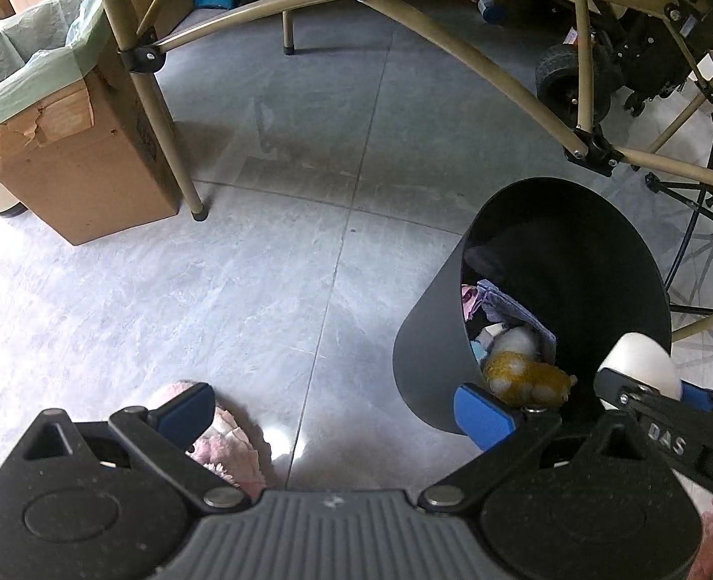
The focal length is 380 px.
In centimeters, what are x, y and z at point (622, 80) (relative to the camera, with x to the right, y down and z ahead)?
(52.6, -40.6, 51.1)

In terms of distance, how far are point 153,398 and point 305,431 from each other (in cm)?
21.1

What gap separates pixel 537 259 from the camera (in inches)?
15.29

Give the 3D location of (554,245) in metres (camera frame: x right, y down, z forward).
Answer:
(0.207, -0.046, 0.354)

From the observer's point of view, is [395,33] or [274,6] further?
[395,33]

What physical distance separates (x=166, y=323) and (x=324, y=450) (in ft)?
0.908

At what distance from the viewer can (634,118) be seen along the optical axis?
0.751 meters

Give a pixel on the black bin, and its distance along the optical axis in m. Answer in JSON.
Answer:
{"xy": [444, 356], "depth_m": 0.270}

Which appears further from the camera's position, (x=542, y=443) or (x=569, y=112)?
(x=569, y=112)

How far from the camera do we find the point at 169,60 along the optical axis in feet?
2.134

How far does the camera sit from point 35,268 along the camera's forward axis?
47.8cm

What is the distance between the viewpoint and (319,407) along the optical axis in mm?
464

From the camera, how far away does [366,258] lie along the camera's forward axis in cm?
53.5

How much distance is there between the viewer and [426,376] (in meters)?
0.336

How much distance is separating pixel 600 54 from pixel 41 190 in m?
0.989

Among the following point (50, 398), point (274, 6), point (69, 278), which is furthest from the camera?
point (69, 278)

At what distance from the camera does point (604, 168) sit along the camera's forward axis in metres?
0.252

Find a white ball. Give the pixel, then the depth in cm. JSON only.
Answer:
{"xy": [644, 356], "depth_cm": 17.1}

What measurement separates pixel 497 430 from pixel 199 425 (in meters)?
0.099
